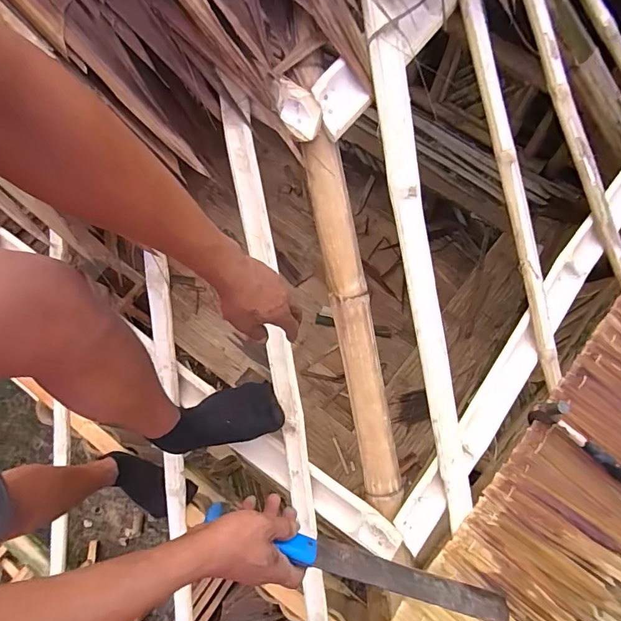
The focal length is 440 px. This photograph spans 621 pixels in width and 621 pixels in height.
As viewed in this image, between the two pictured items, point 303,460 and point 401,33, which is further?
point 303,460

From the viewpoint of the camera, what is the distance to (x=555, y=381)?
30.84 inches

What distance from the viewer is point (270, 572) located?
16.13 inches

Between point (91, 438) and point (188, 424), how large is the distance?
1.684 ft

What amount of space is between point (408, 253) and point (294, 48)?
0.32m

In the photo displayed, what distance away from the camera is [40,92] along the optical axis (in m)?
0.27

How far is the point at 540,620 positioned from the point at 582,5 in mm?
1076

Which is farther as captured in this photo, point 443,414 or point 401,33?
point 443,414

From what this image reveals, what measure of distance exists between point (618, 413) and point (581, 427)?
9.7 cm

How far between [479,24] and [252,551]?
0.79m

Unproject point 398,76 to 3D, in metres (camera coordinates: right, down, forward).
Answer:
(0.124, -0.322, 0.635)

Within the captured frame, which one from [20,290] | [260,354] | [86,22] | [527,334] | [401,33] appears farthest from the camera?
[260,354]

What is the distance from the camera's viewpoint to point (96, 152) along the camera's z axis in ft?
1.01

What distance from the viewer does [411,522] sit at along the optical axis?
0.70 meters

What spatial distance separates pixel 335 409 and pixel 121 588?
2487 mm

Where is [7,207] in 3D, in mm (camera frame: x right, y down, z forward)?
(-334, -111, 518)

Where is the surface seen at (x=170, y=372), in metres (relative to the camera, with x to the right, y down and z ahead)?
(-0.248, 0.113, 0.794)

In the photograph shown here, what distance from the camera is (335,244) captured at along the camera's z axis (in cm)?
66.3

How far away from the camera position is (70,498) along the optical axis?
814 mm

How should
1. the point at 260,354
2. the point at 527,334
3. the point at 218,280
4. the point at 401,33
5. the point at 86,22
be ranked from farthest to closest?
1. the point at 260,354
2. the point at 527,334
3. the point at 401,33
4. the point at 86,22
5. the point at 218,280

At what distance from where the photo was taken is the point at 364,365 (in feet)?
2.25

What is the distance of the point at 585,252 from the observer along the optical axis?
821 mm

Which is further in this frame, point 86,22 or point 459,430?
point 459,430
